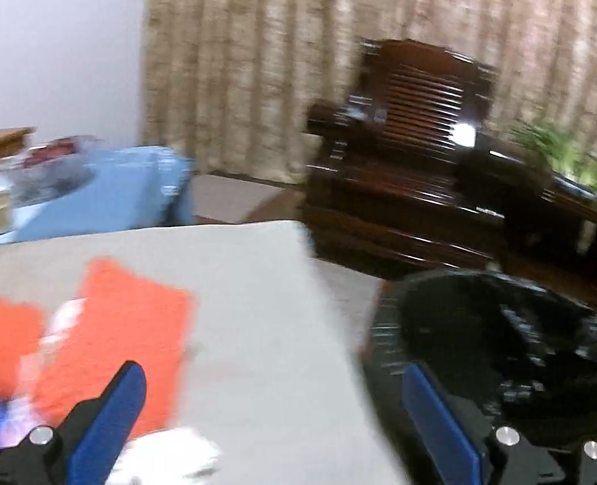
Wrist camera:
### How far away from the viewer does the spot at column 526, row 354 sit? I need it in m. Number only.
0.38

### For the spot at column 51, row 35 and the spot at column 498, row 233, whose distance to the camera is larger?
spot at column 51, row 35

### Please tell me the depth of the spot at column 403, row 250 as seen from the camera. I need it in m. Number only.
1.27

